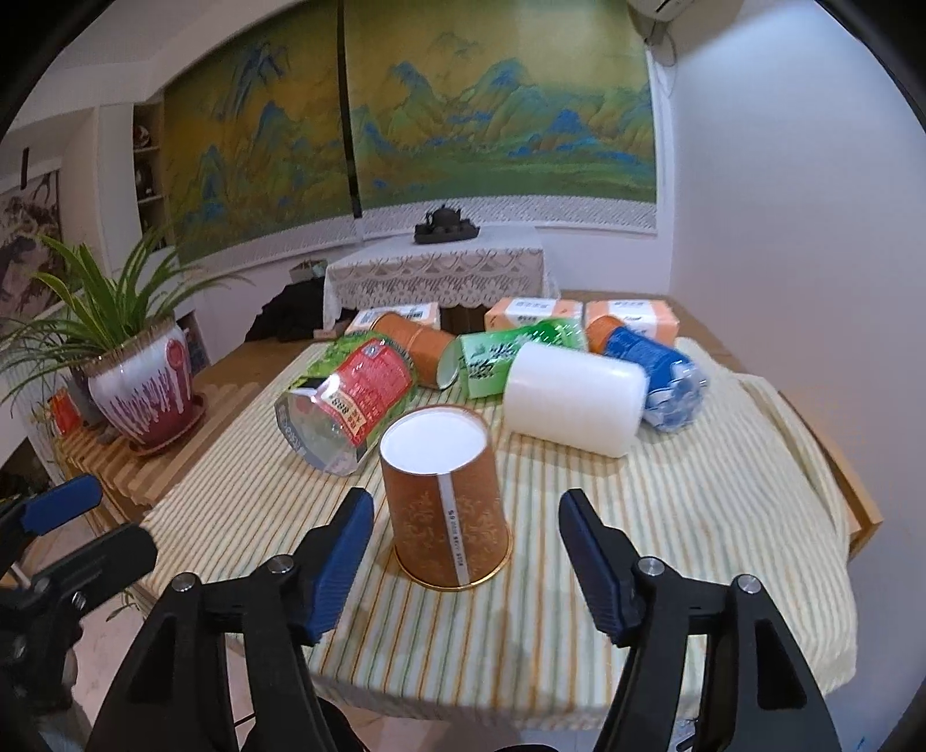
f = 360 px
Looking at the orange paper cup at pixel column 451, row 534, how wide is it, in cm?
5.5
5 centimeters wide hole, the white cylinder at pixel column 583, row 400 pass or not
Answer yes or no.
No.
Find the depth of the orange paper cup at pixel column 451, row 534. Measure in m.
0.159
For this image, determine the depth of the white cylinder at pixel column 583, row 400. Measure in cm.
23.3
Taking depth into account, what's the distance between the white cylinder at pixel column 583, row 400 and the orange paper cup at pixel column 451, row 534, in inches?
5.1
